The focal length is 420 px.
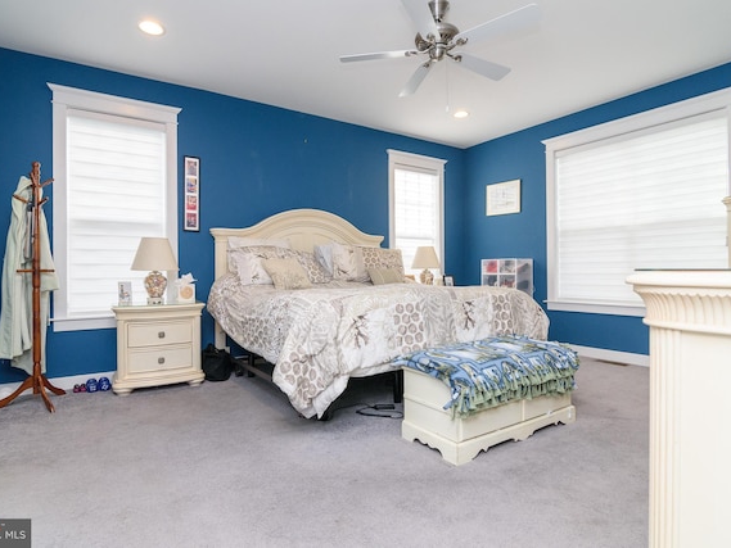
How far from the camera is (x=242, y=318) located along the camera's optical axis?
3.29 m

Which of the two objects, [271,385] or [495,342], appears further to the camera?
[271,385]

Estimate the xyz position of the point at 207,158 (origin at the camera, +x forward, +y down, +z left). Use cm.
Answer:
(416, -115, 158)

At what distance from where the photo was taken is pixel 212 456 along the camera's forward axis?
2.20 m

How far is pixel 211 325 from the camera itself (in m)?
4.12

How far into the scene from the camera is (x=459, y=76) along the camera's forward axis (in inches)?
152

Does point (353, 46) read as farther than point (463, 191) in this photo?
No

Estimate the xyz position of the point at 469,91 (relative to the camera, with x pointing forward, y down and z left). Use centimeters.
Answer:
(423, -181, -103)

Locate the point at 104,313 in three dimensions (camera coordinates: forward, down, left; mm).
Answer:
(3612, 347, 2273)

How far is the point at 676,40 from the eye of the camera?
11.0ft

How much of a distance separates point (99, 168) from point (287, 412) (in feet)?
8.87

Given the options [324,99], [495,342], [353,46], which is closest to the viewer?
[495,342]

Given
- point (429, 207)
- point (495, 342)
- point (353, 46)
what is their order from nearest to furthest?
point (495, 342) < point (353, 46) < point (429, 207)

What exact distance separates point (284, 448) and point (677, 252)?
4.03 metres

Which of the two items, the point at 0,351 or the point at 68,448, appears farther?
the point at 0,351

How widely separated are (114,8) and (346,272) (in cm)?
275

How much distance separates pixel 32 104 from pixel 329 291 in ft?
9.64

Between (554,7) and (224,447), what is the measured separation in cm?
349

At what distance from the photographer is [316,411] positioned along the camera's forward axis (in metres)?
2.46

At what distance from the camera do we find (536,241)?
5.32 metres

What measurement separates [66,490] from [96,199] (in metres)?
2.63

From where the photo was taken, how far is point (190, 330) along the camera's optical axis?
3.54 metres

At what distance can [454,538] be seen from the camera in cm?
154
